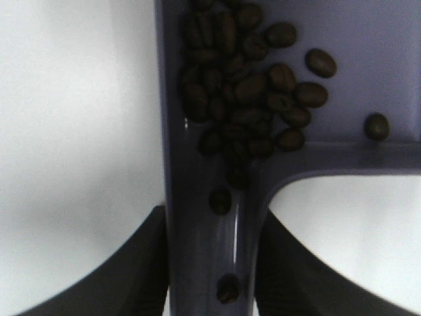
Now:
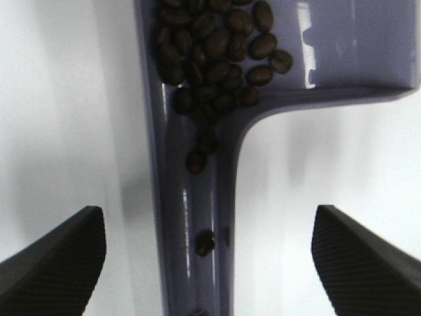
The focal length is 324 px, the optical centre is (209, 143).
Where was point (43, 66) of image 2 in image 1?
out of view
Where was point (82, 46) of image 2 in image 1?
out of view
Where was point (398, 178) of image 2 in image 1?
out of view
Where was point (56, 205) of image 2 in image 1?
[143, 66]
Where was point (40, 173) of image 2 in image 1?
[132, 18]
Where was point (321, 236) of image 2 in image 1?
on the gripper
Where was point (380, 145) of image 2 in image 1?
out of view
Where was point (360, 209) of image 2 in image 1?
out of view
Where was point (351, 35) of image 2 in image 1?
out of view
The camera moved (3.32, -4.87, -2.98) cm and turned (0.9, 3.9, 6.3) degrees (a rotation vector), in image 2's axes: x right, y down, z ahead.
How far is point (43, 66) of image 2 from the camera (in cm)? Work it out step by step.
Match in image 1: out of view, so can't triangulate
Depth by eye ≈ 12.4 cm
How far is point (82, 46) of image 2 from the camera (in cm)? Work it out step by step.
Match in image 1: out of view, so can't triangulate
Depth by eye ≈ 12.4 cm
